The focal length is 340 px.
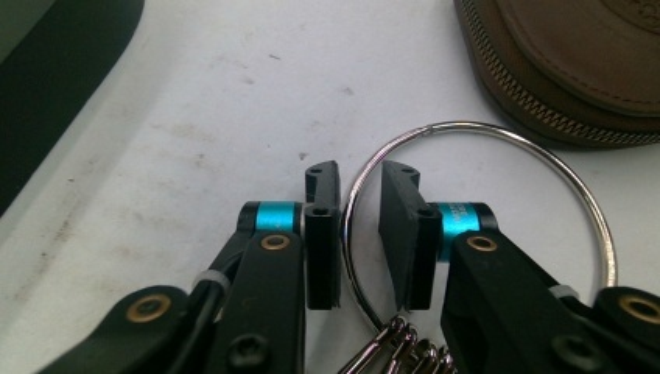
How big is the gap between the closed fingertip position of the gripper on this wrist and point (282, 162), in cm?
3.1

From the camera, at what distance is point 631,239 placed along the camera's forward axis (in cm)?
11.1

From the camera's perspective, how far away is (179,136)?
11.9 cm

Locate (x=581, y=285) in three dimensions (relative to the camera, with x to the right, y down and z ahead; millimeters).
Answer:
(79, 32, 105)

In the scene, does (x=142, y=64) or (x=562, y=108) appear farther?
(x=142, y=64)

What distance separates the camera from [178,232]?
0.11 metres

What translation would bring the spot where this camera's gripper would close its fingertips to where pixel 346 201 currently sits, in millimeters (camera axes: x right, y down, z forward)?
(-5, -1, -1)

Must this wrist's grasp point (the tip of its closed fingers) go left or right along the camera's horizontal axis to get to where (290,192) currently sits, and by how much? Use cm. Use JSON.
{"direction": "left", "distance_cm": 2.4}

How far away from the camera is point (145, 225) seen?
0.11 meters

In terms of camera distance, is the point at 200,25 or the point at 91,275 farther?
the point at 200,25

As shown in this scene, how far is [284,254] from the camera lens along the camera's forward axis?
0.06m

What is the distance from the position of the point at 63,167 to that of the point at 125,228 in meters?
0.03

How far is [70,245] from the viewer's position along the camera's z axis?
0.10m

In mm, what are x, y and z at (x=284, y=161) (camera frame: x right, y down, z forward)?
(-15, -8, 117)

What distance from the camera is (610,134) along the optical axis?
107 mm

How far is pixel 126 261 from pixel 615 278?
153mm

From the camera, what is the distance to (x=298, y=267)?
6.1 centimetres

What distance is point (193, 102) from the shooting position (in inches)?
4.90

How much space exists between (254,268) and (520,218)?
0.305 ft

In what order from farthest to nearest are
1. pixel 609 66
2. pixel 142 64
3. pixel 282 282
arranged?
pixel 142 64, pixel 609 66, pixel 282 282

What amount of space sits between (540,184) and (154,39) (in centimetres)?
15.6

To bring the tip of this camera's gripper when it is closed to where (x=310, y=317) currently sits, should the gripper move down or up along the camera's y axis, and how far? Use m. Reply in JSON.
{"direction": "down", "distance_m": 0.032}

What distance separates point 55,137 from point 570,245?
17.7 cm

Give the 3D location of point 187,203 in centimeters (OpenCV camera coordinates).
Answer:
(-4.6, 0.6, 11.0)

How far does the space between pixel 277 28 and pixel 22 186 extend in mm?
106

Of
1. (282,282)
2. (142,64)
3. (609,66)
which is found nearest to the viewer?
(282,282)

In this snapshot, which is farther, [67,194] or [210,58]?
[210,58]
